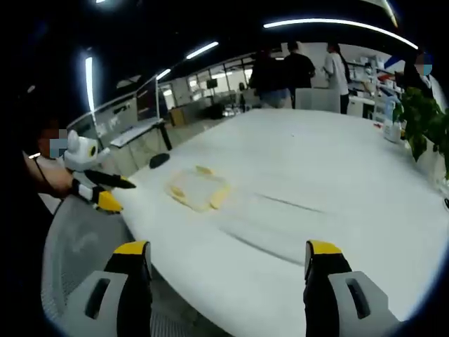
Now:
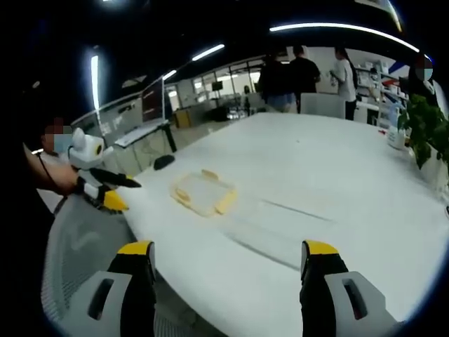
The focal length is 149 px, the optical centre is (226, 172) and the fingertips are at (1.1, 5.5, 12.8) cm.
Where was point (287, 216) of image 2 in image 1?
[283, 210]
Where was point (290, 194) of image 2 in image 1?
[284, 188]
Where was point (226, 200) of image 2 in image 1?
[221, 195]
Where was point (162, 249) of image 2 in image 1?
[159, 248]
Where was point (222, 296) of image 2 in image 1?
[220, 292]
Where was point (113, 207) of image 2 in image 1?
[107, 208]
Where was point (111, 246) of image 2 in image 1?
[109, 247]
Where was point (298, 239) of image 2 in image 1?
[295, 234]
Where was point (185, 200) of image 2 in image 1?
[180, 196]
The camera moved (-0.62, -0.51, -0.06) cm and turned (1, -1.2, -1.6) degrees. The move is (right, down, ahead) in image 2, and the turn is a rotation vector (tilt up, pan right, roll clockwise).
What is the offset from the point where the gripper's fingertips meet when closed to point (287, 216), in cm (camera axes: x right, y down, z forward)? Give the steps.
Match in image 1: (283, 210)
Lens distortion: small
With the camera's turn undone = (283, 210) rotated by (-1, 1.2, 1.6) degrees = (286, 215)
Shift in x = 286 - 287 = -1 px, too small to triangulate
Depth by eye: about 25.3 cm
Right of the camera: about 11.5 cm
Down from the camera: about 8.3 cm
Offset = (right, down, depth) - fingertips = (11.5, 8.3, 25.3) - (1.1, 5.5, 12.8) = (10.4, 2.8, 12.5) cm
Is that point where the fingertips would close? no
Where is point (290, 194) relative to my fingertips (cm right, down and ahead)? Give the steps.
Match in image 1: (284, 188)
Lens distortion: small
With the camera's turn undone = (284, 188) rotated by (-1, 1.2, 1.6) degrees = (287, 192)
Shift in x = 287 - 290 = -3 px, too small to triangulate
Depth by eye: about 30.1 cm
Right of the camera: about 13.8 cm
Down from the camera: about 4.9 cm
Offset = (right, down, depth) - fingertips = (13.8, 4.9, 30.1) - (1.1, 5.5, 12.8) = (12.7, -0.6, 17.3) cm
Is that point where the fingertips would close? no
